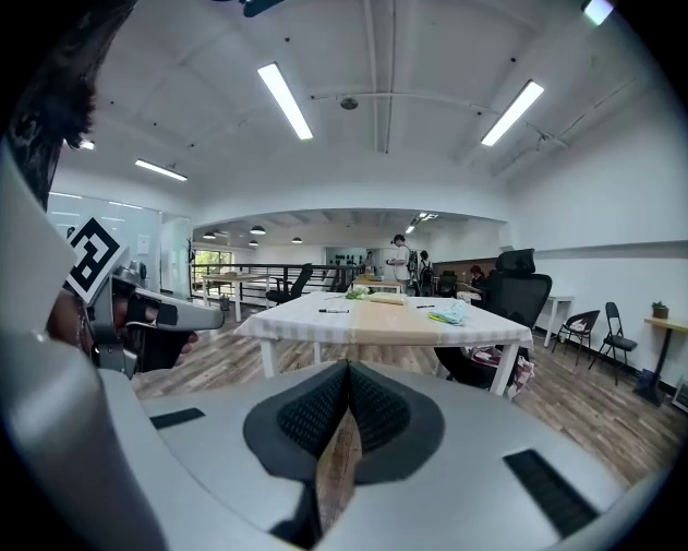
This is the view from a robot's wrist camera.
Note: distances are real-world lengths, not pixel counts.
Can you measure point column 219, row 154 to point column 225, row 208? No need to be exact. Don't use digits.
One hundred forty centimetres
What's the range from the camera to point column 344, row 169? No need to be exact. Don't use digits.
Three hundred nineteen centimetres
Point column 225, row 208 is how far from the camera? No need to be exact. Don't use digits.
Three hundred seventy-one centimetres
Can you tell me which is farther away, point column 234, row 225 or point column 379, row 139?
Point column 234, row 225
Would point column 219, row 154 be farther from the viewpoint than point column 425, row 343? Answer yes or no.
Yes
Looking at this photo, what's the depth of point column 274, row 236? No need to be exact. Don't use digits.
Five hundred thirty-four centimetres
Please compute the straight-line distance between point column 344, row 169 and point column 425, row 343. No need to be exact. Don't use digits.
Three hundred sixty-seven centimetres
